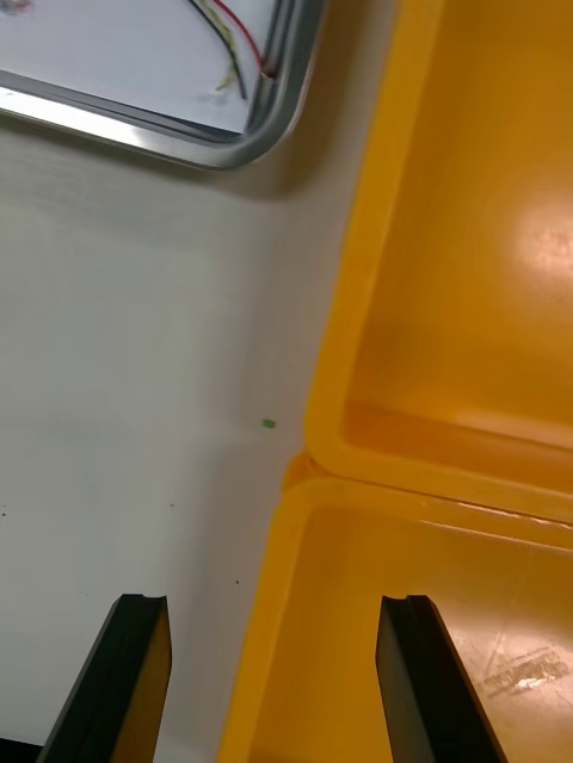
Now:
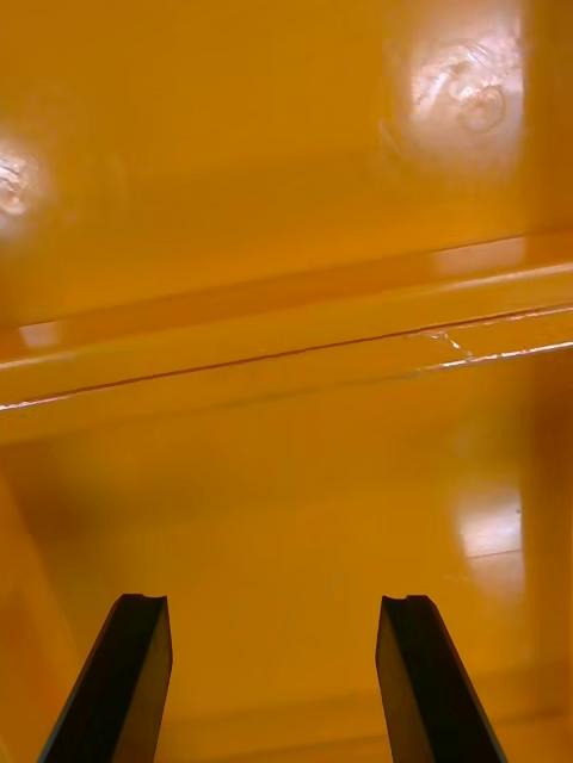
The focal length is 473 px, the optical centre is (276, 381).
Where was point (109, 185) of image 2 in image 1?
[514, 348]
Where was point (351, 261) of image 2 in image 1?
out of view
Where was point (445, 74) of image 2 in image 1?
out of view
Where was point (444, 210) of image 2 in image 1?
out of view
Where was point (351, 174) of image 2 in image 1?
out of view
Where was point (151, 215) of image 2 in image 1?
[531, 380]
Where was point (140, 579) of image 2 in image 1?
[354, 637]
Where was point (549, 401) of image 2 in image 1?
out of view
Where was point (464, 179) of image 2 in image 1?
out of view
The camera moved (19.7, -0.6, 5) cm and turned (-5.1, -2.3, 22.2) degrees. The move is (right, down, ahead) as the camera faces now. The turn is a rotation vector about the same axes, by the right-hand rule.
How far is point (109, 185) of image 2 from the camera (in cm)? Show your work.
Match in image 1: (514, 348)
Lens distortion: small
Without the rotation = (514, 348) rotated by (5.1, 2.3, -22.2) degrees = (503, 210)
Shift in x = 503 − 109 = 394 px
Pixels from centre = 503 − 276 = 227 px
Depth = (focal length × move right − pixels from centre × move ahead) ÷ shift = (473 × 19.7 − 227 × 5) ÷ 394 = (9318.1 − 1135) ÷ 394 = 8183.1 ÷ 394 = 20.8 cm
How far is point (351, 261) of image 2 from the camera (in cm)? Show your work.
Match in image 1: out of view, so can't triangulate
Depth ≈ 21.8 cm
